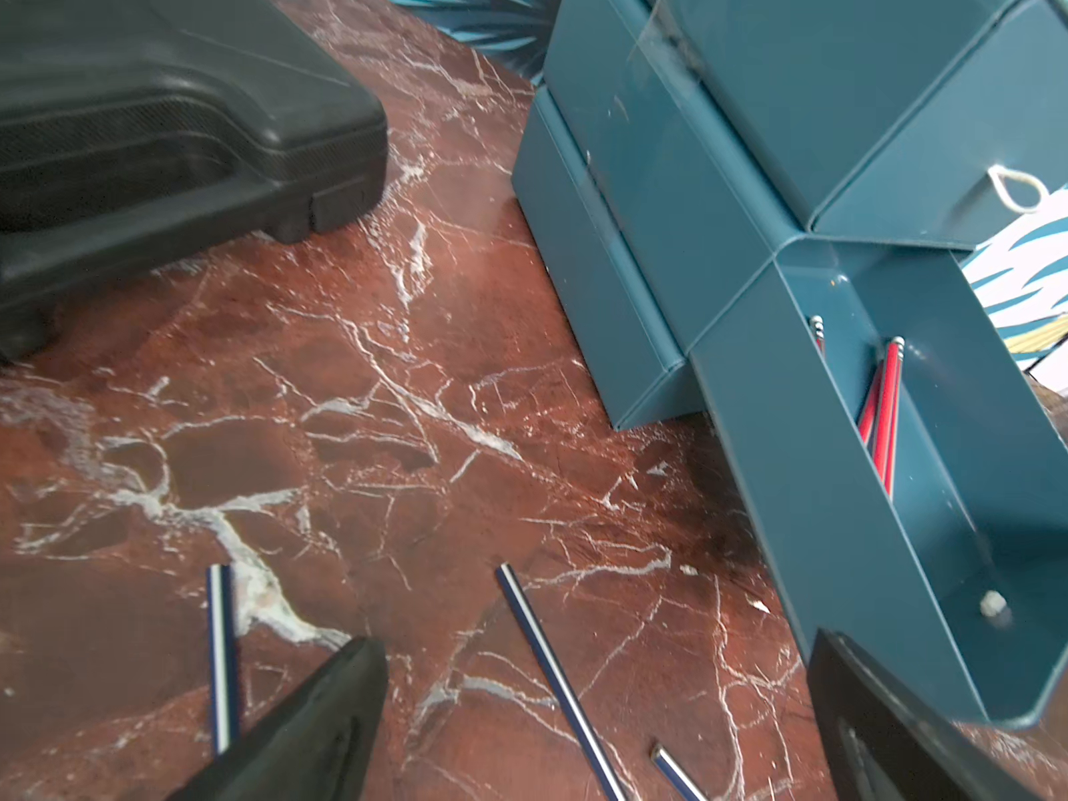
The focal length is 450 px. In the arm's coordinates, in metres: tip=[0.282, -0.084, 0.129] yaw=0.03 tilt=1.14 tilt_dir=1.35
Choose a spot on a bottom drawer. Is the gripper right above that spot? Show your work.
Bottom drawer: pixel (635, 362)
Spot straight below the gripper: (462, 690)
Offset right in the image ≈ 0.056 m
Offset up in the image ≈ 0.139 m
Image right, in the arm's axes = (cos(yaw), sin(yaw)) = (cos(0.03), sin(0.03)) = (1.000, 0.030)
Image up, in the arm's axes = (-sin(yaw), cos(yaw)) = (-0.030, 1.000)
Move = offset right × image right + offset up × image up = 0.056 × (1.000, 0.030) + 0.139 × (-0.030, 1.000) = (0.052, 0.141) m
New position = tip + move = (0.282, -0.084) + (0.052, 0.141) = (0.334, 0.057) m
Length of the move = √(0.052² + 0.141²) = 0.150 m
Lined up (within 0.02 m)? 0.150 ≥ 0.02, so no
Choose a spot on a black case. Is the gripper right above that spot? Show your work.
Black case: pixel (164, 126)
Spot straight below the gripper: (462, 690)
Offset right in the image ≈ -0.168 m
Offset up in the image ≈ 0.186 m
Image right, in the arm's axes = (cos(yaw), sin(yaw)) = (cos(0.03), sin(0.03)) = (1.000, 0.030)
Image up, in the arm's axes = (-sin(yaw), cos(yaw)) = (-0.030, 1.000)
Move = offset right × image right + offset up × image up = -0.168 × (1.000, 0.030) + 0.186 × (-0.030, 1.000) = (-0.174, 0.181) m
New position = tip + move = (0.282, -0.084) + (-0.174, 0.181) = (0.108, 0.097) m
Length of the move = √((-0.174)² + 0.181²) = 0.251 m
Lined up (within 0.02 m)? 0.251 ≥ 0.02, so no
